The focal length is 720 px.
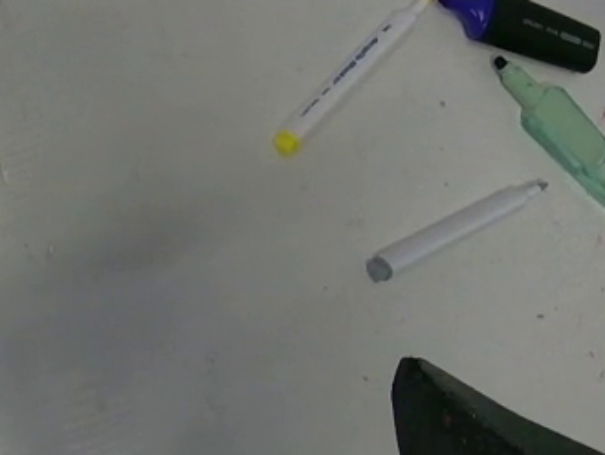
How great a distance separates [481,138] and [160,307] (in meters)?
0.19

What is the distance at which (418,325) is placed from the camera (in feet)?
1.21

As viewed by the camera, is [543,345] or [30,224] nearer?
[30,224]

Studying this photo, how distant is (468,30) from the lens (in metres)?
0.38

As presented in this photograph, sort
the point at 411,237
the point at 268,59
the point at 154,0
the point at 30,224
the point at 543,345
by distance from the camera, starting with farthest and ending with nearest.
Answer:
the point at 543,345 → the point at 411,237 → the point at 268,59 → the point at 154,0 → the point at 30,224

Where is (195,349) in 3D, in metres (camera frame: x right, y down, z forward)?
(-0.049, 0.056, 0.322)

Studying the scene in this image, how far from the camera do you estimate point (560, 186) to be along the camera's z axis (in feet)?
1.33

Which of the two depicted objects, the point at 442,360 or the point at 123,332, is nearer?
the point at 123,332

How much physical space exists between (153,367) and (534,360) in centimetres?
21.0

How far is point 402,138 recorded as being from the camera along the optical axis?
36.7 cm

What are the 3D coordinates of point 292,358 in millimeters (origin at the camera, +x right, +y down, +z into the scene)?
(-5, 63, 341)

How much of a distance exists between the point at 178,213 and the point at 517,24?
0.19m

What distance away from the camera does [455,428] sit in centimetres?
11.4

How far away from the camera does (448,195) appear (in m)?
0.38

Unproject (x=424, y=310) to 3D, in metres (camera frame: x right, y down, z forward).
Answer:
(0.061, 0.043, 0.371)

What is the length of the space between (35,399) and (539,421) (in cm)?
26.8

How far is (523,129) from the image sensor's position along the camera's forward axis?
0.40 m

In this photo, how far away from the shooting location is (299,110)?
34.3 cm

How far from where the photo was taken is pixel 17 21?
29.3 cm

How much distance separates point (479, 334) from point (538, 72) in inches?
5.59

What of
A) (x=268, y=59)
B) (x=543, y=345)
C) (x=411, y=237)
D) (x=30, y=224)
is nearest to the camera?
(x=30, y=224)

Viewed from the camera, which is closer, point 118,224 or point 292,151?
point 118,224
